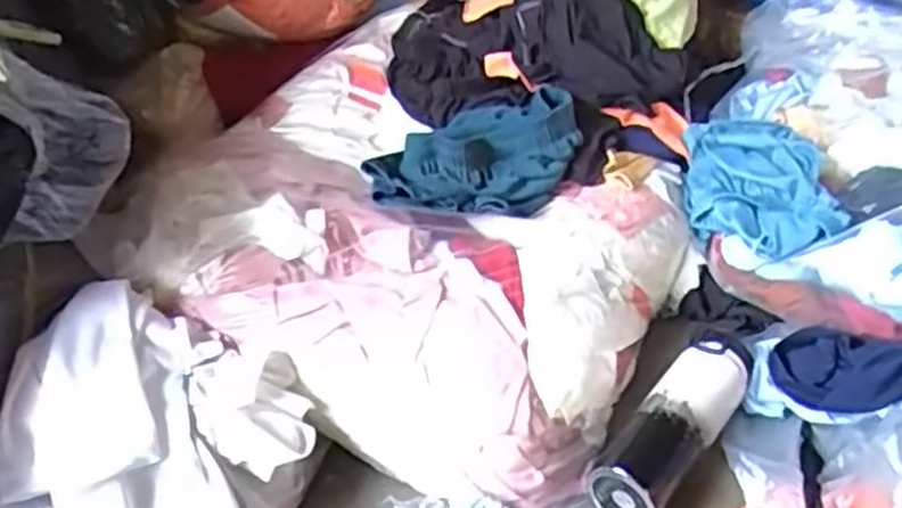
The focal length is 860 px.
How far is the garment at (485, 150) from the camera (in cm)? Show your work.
Endpoints: (374, 199), (582, 133)
Physical span ≈ 26.8 cm
Span in the image = √((582 - 374)² + (199 - 133)²) = 218 px
Depth = focal length × physical span / span in the image = 860 × 26.8 / 218 = 105.7 cm
